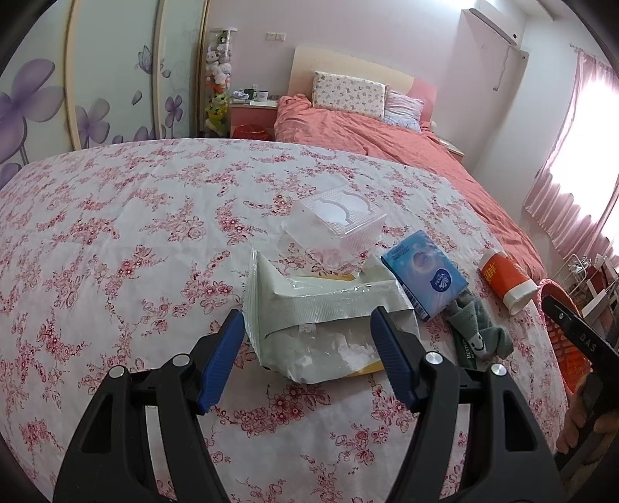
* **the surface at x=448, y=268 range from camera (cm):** 19
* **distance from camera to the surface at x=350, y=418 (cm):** 12
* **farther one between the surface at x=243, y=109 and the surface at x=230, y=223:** surface at x=243, y=109
